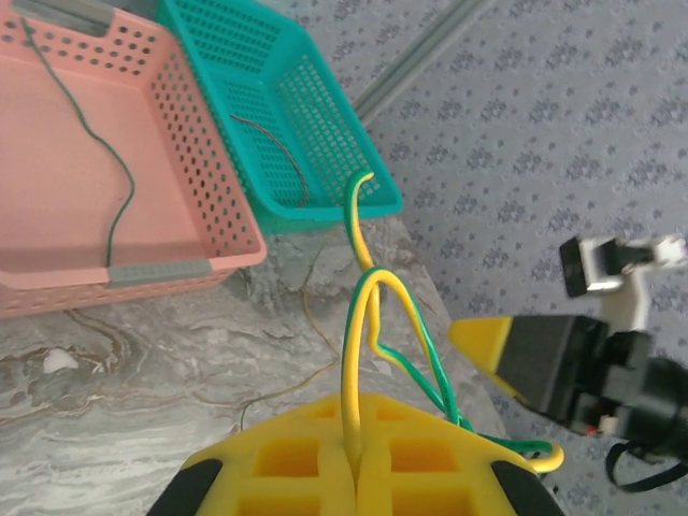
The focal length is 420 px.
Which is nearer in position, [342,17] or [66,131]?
[66,131]

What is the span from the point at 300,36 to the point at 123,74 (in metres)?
0.28

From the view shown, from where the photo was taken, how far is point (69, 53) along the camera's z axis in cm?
42.5

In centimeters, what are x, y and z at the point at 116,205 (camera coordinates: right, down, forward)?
(-22.3, -5.1, 40.2)

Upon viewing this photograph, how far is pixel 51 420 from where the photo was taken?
290 millimetres

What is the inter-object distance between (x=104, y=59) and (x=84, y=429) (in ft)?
1.23

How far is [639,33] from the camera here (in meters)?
0.61

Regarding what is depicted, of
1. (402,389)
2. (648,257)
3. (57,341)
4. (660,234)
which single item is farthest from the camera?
(660,234)

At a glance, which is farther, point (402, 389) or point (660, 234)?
point (660, 234)

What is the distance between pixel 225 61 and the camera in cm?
62.0

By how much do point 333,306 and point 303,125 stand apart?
29.8 centimetres

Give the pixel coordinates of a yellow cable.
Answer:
(350,355)

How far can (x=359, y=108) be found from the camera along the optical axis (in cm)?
90.4

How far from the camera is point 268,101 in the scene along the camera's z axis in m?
0.68

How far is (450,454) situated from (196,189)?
442 mm

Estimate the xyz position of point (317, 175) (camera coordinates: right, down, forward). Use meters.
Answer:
(-0.049, -0.128, 0.652)

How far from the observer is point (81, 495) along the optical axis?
28.1cm

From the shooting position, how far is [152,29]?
445 millimetres
